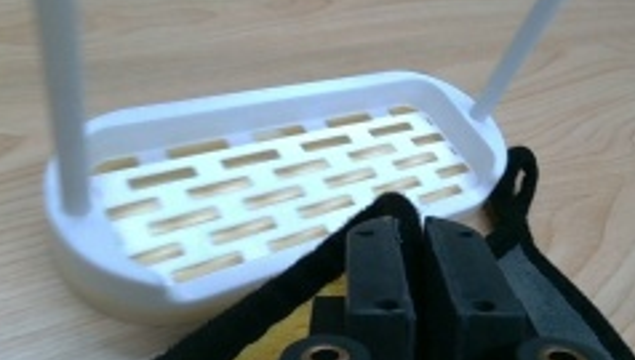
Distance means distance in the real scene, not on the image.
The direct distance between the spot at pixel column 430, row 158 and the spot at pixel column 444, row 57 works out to 9.6 centimeters.
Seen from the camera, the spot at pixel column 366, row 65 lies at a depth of 28.4 centimeters.
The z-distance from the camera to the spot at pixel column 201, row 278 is 16.5 centimeters.
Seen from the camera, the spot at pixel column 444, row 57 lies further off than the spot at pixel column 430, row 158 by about 7.6 centimeters.
